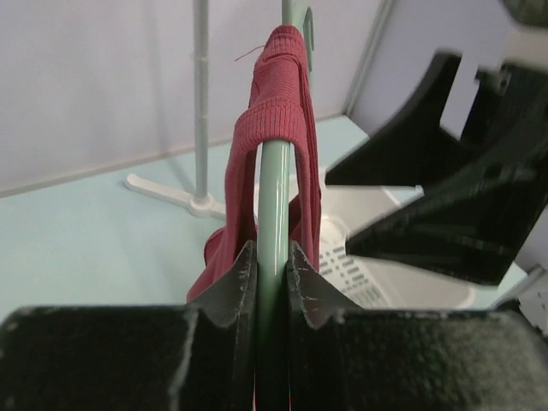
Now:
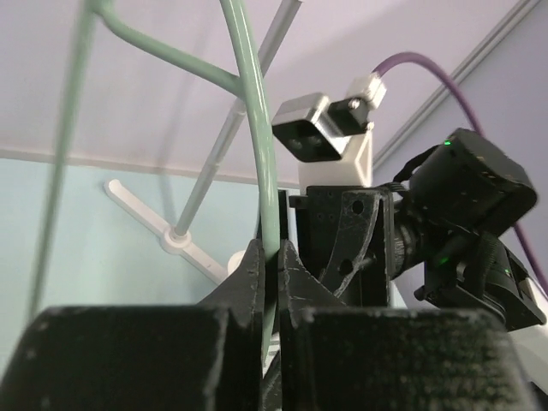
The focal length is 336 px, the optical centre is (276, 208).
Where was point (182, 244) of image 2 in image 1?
[208, 205]
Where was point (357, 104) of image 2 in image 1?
moved
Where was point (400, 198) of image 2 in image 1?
moved
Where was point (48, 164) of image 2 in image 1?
[72, 182]
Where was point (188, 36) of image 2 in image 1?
[137, 18]
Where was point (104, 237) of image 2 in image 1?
[140, 222]
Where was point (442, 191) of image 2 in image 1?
moved
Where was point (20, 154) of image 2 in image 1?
[47, 182]
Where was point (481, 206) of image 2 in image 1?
moved
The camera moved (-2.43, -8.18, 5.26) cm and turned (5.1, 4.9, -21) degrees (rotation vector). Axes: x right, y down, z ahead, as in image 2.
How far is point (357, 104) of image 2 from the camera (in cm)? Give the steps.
In image 1: it moved, so can't triangulate
Estimated depth ≈ 20.5 cm
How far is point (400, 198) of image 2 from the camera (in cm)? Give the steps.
In image 1: it moved, so can't triangulate
Estimated depth ≈ 26.4 cm
